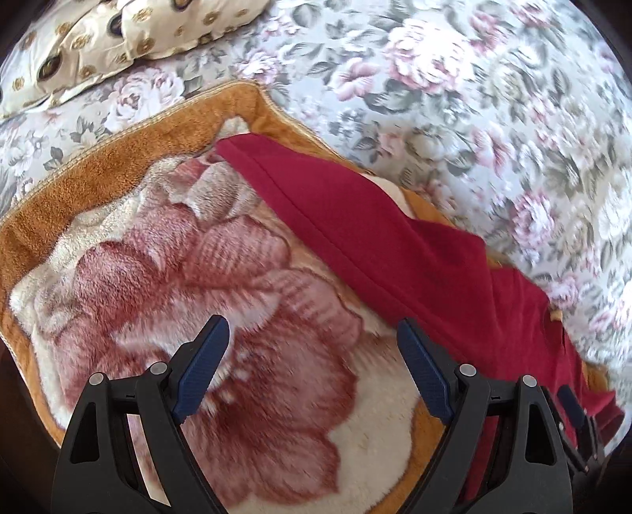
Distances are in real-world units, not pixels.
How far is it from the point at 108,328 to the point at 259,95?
0.356m

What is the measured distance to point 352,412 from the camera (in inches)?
5.85

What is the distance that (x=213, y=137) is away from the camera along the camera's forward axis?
267mm

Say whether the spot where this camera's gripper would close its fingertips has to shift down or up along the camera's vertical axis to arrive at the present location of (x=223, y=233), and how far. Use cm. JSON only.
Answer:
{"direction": "up", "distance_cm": 5.6}

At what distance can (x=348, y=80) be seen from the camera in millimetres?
259

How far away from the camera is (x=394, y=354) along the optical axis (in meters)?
0.180

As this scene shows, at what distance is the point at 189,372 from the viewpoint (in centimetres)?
7.1

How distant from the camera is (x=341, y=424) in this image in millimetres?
142

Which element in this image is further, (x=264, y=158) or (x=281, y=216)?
(x=264, y=158)

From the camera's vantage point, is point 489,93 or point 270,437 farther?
point 489,93

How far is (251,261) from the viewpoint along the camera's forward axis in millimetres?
188

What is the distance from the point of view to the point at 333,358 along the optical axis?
6.56 inches

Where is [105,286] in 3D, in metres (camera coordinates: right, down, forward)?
(-0.164, 0.021, 0.141)

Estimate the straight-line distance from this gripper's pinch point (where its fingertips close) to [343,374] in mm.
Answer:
62

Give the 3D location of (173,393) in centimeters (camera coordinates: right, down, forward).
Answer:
(-4.6, 4.4, 6.1)

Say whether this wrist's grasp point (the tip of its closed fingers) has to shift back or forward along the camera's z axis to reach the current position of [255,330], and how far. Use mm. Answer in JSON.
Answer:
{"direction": "forward", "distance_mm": 30}

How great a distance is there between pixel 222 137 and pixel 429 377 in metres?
0.330

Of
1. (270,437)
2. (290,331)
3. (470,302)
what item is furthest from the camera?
(470,302)

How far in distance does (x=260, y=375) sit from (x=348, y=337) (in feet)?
0.235

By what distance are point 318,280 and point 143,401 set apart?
0.156 metres

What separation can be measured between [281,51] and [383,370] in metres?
0.417

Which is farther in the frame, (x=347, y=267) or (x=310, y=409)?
(x=347, y=267)

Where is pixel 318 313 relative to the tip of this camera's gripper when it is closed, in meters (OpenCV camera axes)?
(0.004, 0.006, 0.050)

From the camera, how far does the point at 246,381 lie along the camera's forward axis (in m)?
0.142

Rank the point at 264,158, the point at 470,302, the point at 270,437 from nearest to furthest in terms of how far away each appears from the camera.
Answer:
the point at 270,437 → the point at 470,302 → the point at 264,158

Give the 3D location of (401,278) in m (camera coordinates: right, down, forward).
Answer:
(0.078, 0.017, 0.204)

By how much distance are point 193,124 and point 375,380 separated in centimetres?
33.7
